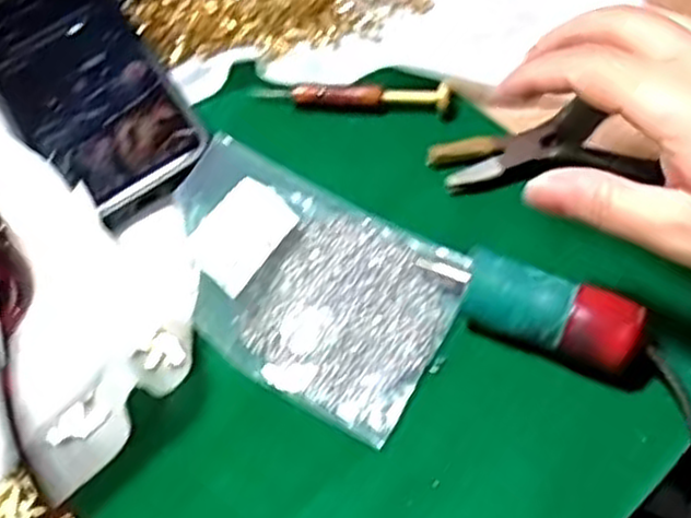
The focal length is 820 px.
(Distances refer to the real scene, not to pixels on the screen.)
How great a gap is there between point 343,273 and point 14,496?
156mm

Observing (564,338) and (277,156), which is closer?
(564,338)

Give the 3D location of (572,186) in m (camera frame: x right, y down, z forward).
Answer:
(0.079, -0.025, 0.287)

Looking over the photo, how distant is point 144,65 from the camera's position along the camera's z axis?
1.300 feet

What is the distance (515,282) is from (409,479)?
86 millimetres

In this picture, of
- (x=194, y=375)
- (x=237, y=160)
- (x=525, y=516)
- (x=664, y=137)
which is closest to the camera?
(x=664, y=137)

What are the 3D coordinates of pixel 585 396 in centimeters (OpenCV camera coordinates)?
(9.3, 5.3, 32.2)

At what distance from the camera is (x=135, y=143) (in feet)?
1.238

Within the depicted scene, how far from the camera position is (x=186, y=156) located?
37.0cm

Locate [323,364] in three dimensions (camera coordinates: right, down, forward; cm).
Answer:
(-0.9, 4.3, 33.2)

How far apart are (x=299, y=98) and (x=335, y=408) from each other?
161 mm

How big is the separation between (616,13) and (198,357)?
0.670 feet

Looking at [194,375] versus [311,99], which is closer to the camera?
[194,375]

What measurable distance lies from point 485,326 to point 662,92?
113mm

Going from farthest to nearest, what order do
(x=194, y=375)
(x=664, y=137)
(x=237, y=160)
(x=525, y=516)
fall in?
(x=237, y=160) → (x=194, y=375) → (x=525, y=516) → (x=664, y=137)

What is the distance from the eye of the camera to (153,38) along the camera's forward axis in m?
0.431

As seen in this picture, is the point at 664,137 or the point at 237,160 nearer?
the point at 664,137

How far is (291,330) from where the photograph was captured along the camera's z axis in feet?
1.118

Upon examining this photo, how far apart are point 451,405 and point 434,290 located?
0.168 ft

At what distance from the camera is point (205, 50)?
424 millimetres

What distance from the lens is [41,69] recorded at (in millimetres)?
408

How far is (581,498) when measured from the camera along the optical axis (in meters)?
0.299

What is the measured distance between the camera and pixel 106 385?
1.086ft
